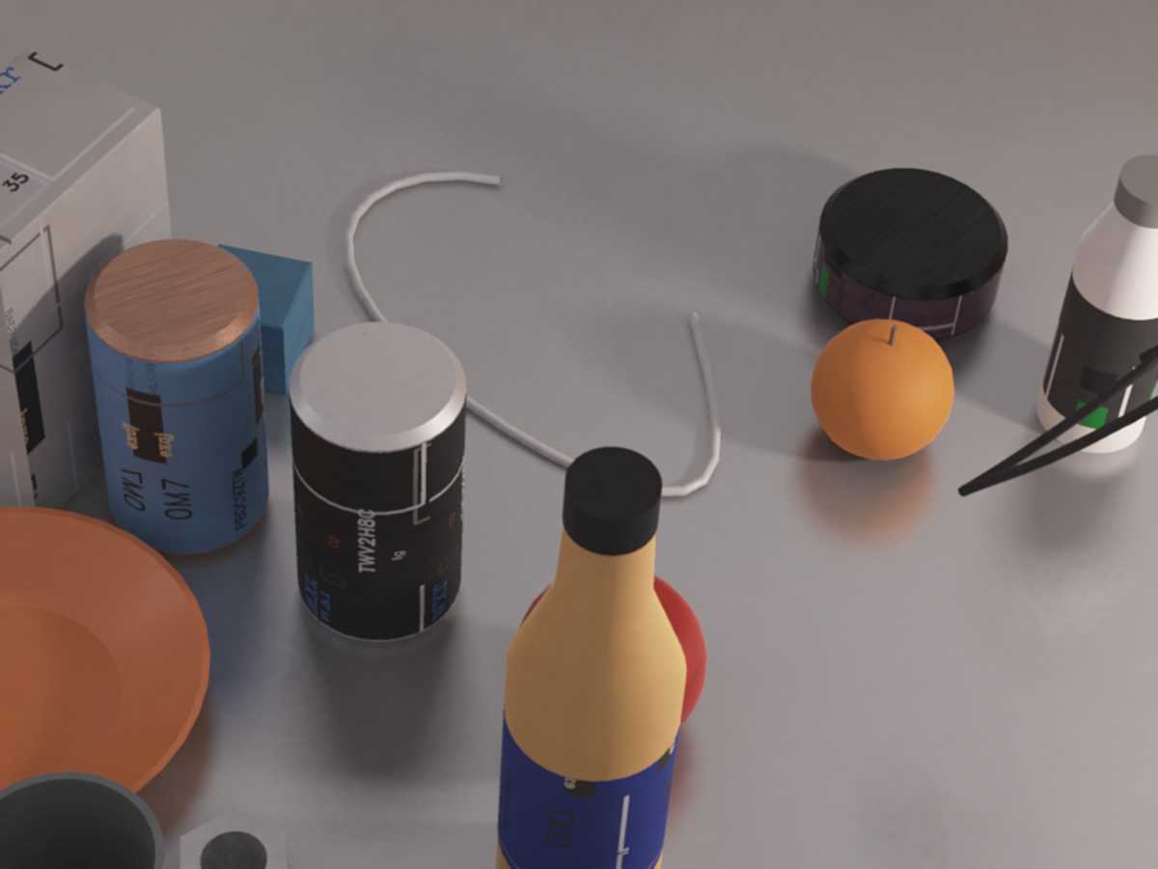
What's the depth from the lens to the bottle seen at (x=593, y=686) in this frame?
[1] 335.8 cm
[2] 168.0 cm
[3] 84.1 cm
[3] 84.1 cm

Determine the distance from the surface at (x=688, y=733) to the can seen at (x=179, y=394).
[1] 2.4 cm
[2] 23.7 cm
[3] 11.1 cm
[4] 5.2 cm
[2] 23.7 cm

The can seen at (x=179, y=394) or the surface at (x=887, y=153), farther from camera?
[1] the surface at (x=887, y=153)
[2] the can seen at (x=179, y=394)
[1] the surface at (x=887, y=153)

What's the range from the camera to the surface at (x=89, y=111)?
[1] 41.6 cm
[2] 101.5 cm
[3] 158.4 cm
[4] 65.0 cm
[2] 101.5 cm

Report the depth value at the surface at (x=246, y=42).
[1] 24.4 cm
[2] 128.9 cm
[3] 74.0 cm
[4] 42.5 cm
[2] 128.9 cm

